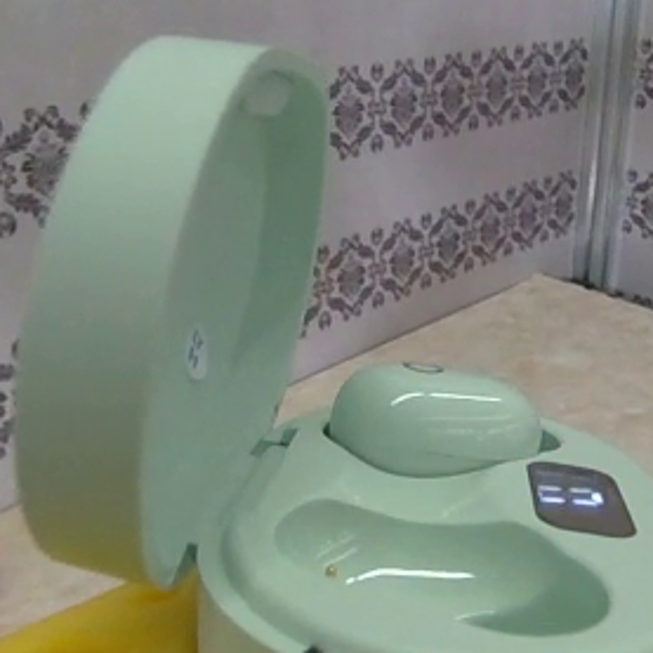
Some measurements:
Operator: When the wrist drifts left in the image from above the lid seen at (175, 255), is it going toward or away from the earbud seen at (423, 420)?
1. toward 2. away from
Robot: 2
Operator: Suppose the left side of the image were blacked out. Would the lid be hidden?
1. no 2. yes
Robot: 2
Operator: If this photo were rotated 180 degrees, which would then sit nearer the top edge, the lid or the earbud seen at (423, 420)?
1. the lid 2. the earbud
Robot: 2
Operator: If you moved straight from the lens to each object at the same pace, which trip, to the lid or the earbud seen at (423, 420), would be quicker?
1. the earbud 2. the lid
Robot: 2
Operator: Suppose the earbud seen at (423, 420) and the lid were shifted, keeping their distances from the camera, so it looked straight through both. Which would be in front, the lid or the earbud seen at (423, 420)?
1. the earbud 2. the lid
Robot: 2
